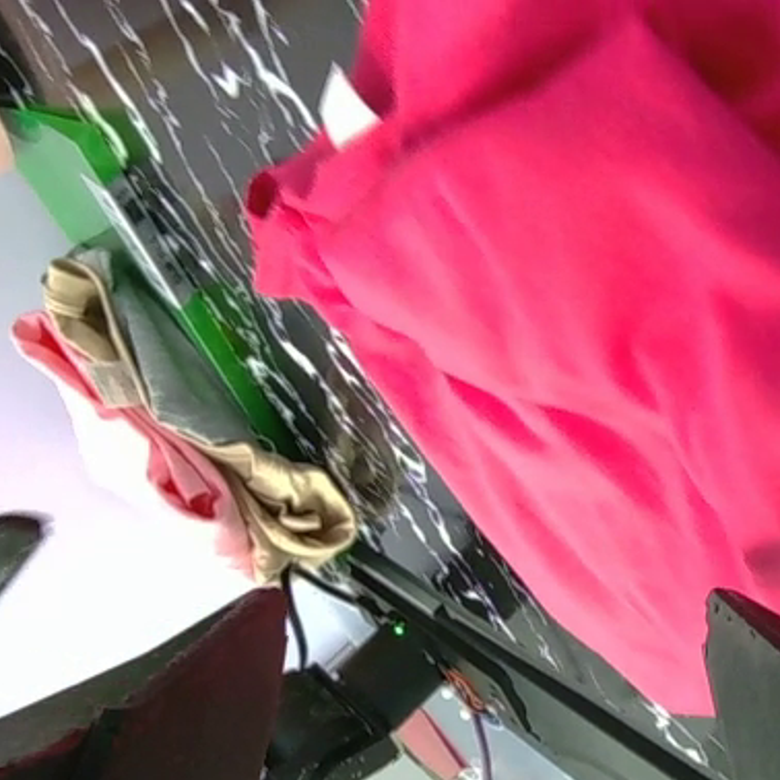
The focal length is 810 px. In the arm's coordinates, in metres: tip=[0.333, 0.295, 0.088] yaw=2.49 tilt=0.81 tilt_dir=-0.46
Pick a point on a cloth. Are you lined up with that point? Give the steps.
Cloth: pixel (735, 289)
Where the gripper would land if lowered straight down: (652, 454)
Gap right in the image: about 0.010 m
Gap up in the image: about 0.056 m
Image right, in the arm's axes = (cos(yaw), sin(yaw)) = (cos(2.49), sin(2.49)) = (-0.795, 0.606)
Image up, in the arm's axes = (-sin(yaw), cos(yaw)) = (-0.606, -0.795)
Move = gap right * image right + gap up * image up = 0.010 * (-0.795, 0.606) + 0.056 * (-0.606, -0.795) = (-0.042, -0.038) m
Target = tip + move = (0.333, 0.295) + (-0.042, -0.038) = (0.291, 0.257) m
Distance to move = sqrt((-0.042)^2 + (-0.038)^2) = 0.057 m
Lined up (within 0.02 m)? 0.057 >= 0.02, so no
